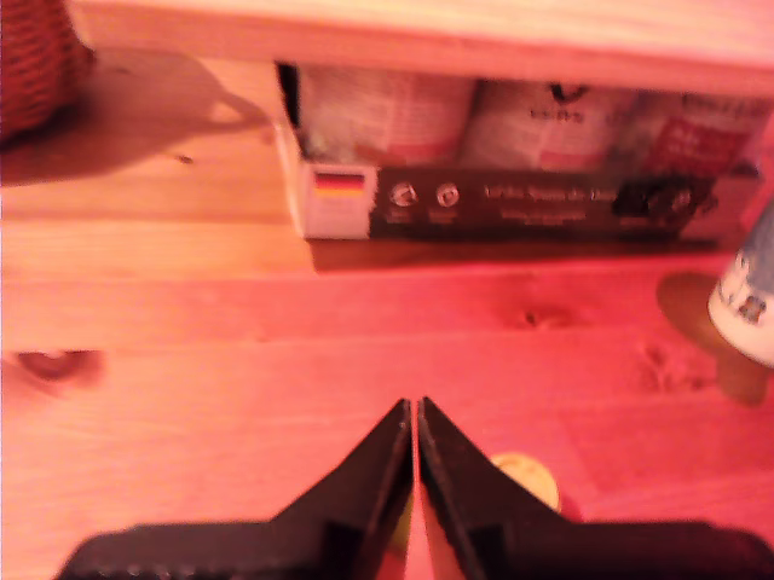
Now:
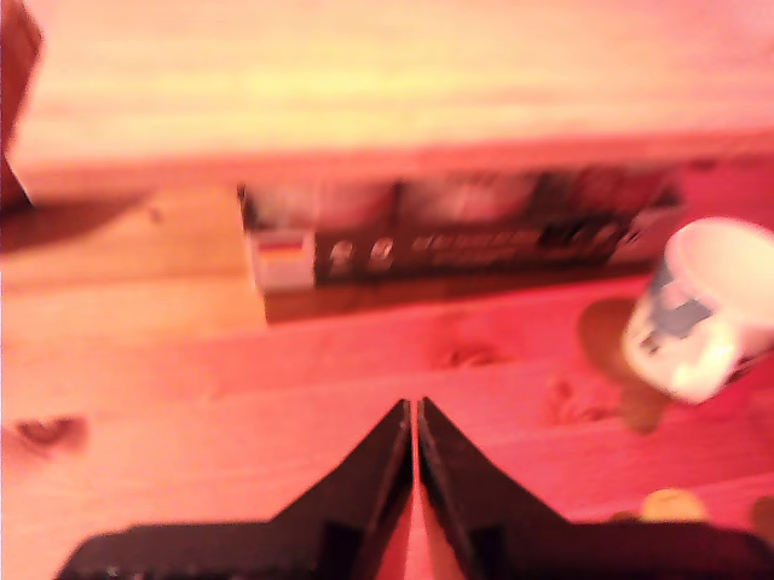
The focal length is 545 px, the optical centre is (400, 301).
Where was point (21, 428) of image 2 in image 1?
[22, 358]
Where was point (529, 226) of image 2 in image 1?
[608, 182]
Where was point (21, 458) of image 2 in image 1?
[20, 392]
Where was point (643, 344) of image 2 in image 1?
[742, 310]
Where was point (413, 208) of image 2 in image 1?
[485, 149]
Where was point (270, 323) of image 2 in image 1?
[318, 269]
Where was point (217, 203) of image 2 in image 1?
[253, 153]
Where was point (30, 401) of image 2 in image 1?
[36, 331]
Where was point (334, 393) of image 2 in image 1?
[397, 344]
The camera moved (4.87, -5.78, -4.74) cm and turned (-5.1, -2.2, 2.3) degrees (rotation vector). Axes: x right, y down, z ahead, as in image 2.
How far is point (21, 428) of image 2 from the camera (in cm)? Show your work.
Match in image 1: (22, 358)
Lens distortion: small
With the camera's turn undone = (22, 358) rotated by (5.1, 2.2, -2.3) degrees = (56, 323)
Shift in y = 323 − 428 = -105 px
Pixels from centre = 323 − 301 = 22 px
Depth = (focal length × move down − pixels from centre × move ahead) / shift = (545 × (-5.78) − 22 × (-4.74)) / (-105) = (-3150.1 − (-104.28)) / (-105) = -3045.82 / (-105) = 29.0 cm
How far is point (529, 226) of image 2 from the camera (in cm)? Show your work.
Match in image 1: (608, 182)
Lens distortion: small
With the camera's turn undone = (608, 182) rotated by (5.1, 2.2, -2.3) degrees = (632, 119)
Shift in y = 119 − 226 = -107 px
Pixels from centre = 119 − 301 = -182 px
Depth = (focal length × move down − pixels from centre × move ahead) / shift = (545 × (-5.78) − (-182) × (-4.74)) / (-107) = (-3150.1 − 862.68) / (-107) = -4012.78 / (-107) = 37.5 cm
